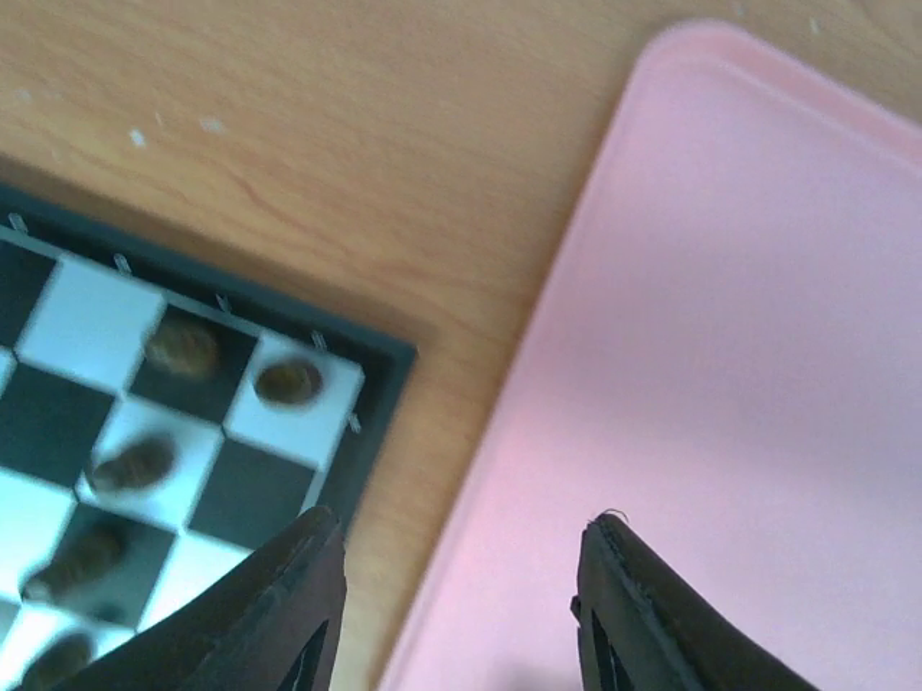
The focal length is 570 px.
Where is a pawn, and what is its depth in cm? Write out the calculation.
Location: (290, 382)
Edges: (282, 360), (293, 405)
Apparent size = √((293 - 282)² + (405 - 360)²) = 46 px
Actual size ≈ 1.2 cm
Distance from the camera = focal length × actual size / apparent size = 570 × 1.2 / 46 = 14.9 cm
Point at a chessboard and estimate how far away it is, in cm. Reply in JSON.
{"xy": [91, 294], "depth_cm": 16.8}
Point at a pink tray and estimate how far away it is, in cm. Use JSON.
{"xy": [715, 382], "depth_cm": 21.4}
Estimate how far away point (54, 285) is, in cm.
16.6
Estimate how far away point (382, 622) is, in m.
0.190
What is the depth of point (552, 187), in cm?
21.2
